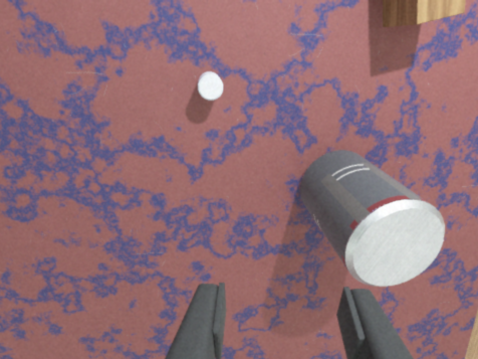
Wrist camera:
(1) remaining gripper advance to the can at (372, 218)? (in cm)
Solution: About 9.2 cm.
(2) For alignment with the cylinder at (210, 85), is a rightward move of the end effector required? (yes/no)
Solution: No.
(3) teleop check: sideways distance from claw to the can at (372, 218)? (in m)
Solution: 0.067 m to the right.
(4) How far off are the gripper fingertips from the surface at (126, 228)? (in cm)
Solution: About 23.3 cm.
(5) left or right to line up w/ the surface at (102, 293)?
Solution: Left.
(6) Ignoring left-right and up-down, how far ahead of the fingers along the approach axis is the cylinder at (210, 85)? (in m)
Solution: About 0.164 m.
